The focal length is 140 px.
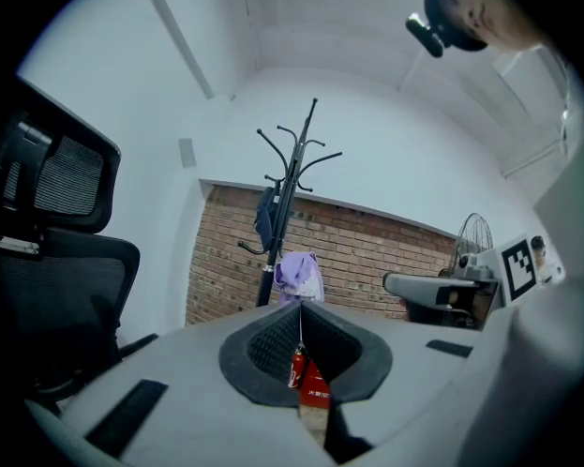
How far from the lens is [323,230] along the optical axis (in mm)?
952

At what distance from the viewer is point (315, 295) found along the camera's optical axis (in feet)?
1.40

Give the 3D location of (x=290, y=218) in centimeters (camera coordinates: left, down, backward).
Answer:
(1.3, -10.9, -98.3)

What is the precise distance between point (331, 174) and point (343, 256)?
0.54 metres

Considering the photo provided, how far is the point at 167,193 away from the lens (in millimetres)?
800

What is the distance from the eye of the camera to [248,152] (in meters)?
0.91

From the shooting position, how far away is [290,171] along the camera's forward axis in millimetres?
552

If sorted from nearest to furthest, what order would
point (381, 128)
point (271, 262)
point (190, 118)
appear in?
point (271, 262), point (190, 118), point (381, 128)

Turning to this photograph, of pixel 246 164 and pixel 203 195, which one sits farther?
pixel 203 195

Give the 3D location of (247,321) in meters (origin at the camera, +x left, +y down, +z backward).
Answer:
(0.027, 0.052, -0.074)

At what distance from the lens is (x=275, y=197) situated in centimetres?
57.3

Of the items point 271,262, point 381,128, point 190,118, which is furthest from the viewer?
point 381,128

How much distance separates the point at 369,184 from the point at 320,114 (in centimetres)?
70.3

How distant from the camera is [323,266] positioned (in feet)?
3.01

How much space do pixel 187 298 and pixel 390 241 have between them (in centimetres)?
165.4

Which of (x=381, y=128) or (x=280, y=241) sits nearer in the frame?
(x=280, y=241)

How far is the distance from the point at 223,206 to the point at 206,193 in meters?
0.20

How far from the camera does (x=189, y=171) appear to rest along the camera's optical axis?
894mm

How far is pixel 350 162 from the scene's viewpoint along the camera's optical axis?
842mm

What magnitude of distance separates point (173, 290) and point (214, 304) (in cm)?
33.0

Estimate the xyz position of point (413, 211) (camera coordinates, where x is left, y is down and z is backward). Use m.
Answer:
(-0.816, -0.150, -0.766)

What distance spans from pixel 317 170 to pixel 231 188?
67.8cm

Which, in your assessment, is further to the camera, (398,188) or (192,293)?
(192,293)
